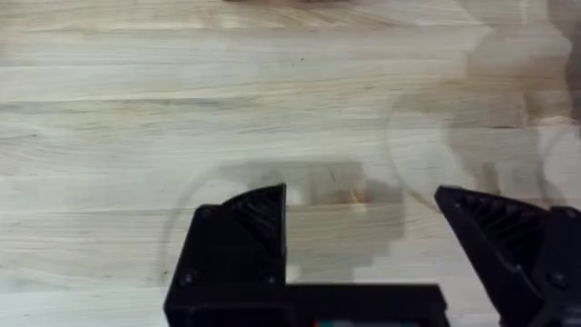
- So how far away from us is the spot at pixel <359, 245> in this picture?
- Approx. 402 mm
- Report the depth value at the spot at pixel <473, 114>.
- Approx. 421 mm
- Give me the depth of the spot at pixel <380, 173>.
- Approx. 411 mm
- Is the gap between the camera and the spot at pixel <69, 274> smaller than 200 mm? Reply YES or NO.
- NO
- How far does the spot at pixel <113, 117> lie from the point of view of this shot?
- Approx. 410 mm
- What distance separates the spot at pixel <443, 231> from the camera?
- Approx. 402 mm
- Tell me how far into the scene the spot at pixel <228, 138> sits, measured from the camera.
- Approx. 411 mm
